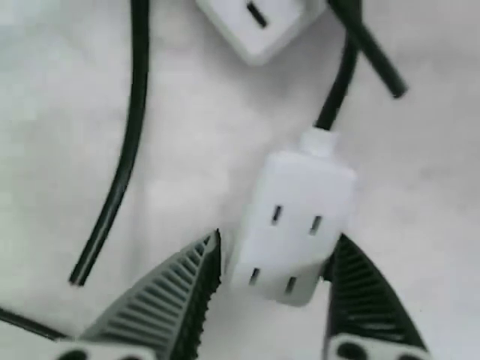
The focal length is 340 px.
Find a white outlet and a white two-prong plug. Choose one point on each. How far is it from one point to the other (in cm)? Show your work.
White outlet: pixel (257, 26), depth ≈ 8.1 cm
White two-prong plug: pixel (289, 232), depth ≈ 10.3 cm
Gap across the image ≈ 5.4 cm
Depth gap = 10.3 - 8.1 = 2.2 cm
Straight-line distance = √(gap across the image² + depth gap²) = √(5.4² + 2.2²) = 5.8 cm
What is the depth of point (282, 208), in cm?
10.1
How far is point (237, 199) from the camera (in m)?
0.120
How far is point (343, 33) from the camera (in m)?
0.100
